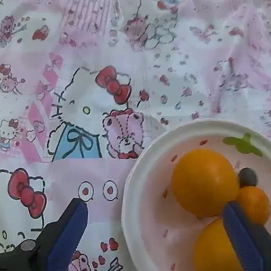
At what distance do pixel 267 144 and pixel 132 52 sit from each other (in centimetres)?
21.8

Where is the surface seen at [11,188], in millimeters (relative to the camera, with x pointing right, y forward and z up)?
(-114, 165, -46)

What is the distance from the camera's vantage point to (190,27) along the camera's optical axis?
1.049ft

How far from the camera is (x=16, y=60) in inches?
9.96

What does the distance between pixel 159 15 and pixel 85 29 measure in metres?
0.127

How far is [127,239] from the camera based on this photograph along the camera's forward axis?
0.153 m

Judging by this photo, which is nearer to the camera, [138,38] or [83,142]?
[83,142]

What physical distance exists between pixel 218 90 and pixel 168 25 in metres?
0.155

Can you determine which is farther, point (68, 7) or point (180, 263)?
point (68, 7)

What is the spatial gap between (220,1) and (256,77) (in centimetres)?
19.1

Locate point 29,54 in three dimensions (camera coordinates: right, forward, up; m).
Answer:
(-0.153, 0.263, 0.117)

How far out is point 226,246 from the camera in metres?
0.128

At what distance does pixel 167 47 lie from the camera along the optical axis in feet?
0.939

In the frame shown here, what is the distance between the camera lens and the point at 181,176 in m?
0.166

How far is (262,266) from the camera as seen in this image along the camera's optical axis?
0.057 m

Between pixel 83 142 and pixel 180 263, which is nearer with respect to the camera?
pixel 180 263

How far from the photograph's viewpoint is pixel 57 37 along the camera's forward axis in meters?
0.284
